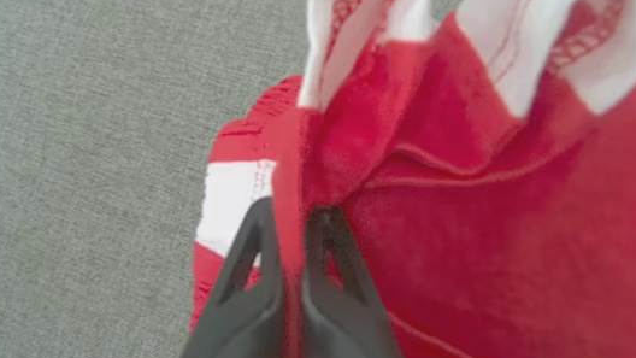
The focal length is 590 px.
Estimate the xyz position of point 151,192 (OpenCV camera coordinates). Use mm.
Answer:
(-54, 4, 191)

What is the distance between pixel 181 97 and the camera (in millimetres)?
194

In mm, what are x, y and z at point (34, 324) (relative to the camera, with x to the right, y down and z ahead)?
(-96, 49, 198)

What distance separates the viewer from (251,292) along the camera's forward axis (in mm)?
81

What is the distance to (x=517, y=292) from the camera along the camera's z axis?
0.418 ft

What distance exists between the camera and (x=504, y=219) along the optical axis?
129 mm

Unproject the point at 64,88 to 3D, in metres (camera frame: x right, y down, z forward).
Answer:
(-0.092, -0.033, 0.211)

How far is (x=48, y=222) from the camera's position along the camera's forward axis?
0.202 meters

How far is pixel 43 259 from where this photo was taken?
201 millimetres

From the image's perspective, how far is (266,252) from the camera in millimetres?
90

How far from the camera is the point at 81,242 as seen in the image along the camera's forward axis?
0.197m

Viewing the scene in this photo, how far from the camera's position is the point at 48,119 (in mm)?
210

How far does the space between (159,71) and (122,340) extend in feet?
0.291
